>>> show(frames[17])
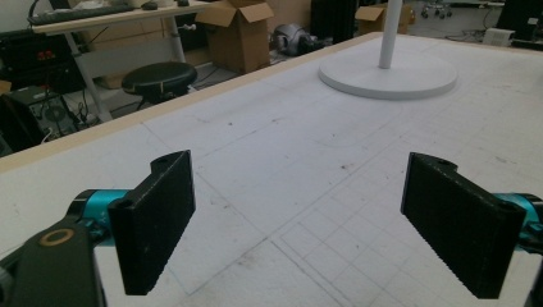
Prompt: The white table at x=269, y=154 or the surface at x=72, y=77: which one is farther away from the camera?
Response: The surface at x=72, y=77

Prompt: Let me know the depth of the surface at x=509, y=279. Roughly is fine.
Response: 168 millimetres

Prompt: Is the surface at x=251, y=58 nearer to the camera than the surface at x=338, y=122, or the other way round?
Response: The surface at x=338, y=122

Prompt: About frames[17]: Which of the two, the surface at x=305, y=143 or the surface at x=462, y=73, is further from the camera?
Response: The surface at x=462, y=73

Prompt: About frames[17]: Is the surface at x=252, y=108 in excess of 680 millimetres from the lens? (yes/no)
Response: No

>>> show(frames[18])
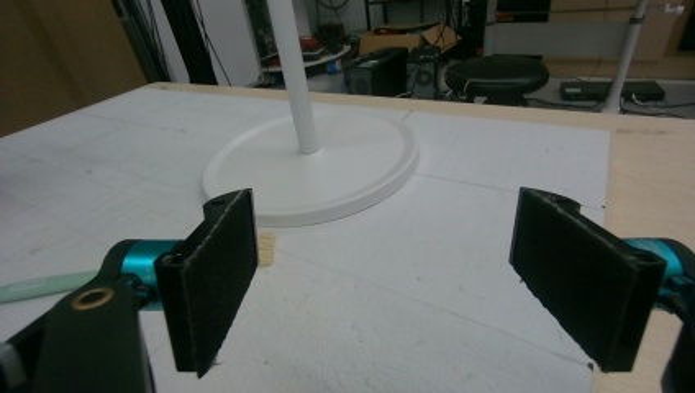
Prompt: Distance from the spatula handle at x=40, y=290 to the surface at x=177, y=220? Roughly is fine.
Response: 100 millimetres

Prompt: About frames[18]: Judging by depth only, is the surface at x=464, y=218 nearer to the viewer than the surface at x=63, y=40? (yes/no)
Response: Yes

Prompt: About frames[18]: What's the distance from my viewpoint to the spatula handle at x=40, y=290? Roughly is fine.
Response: 249 millimetres

